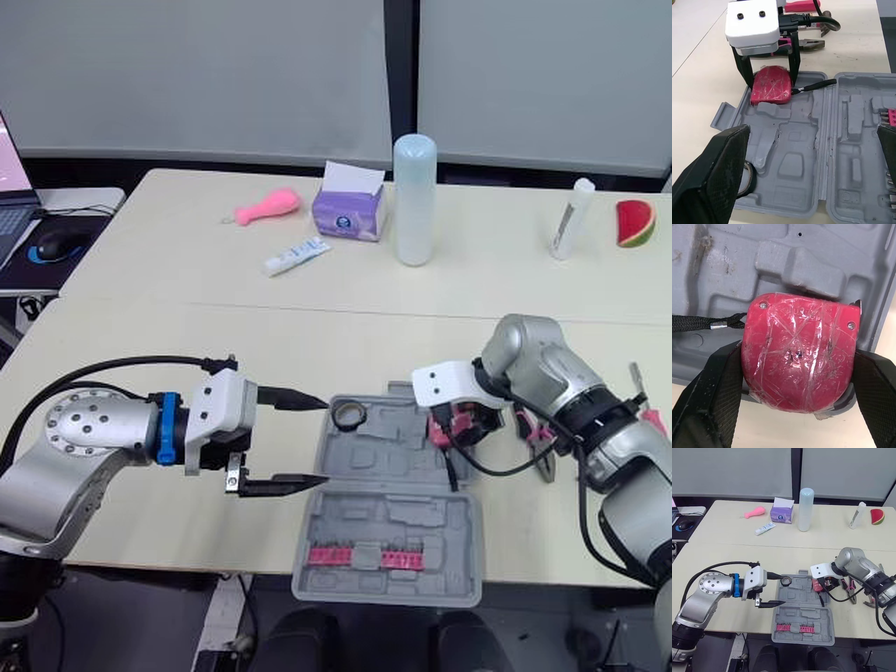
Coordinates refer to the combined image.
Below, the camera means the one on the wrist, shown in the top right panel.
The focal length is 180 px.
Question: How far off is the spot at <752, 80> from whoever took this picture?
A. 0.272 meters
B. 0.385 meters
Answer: A

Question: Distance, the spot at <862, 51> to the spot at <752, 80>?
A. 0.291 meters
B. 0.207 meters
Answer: B

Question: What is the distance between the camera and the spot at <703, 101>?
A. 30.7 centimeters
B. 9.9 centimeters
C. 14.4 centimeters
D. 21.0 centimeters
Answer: A

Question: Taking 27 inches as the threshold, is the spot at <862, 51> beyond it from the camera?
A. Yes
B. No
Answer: B

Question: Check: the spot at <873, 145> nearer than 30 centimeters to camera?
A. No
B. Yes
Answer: B

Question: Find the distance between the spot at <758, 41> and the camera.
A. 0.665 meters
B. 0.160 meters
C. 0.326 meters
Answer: B

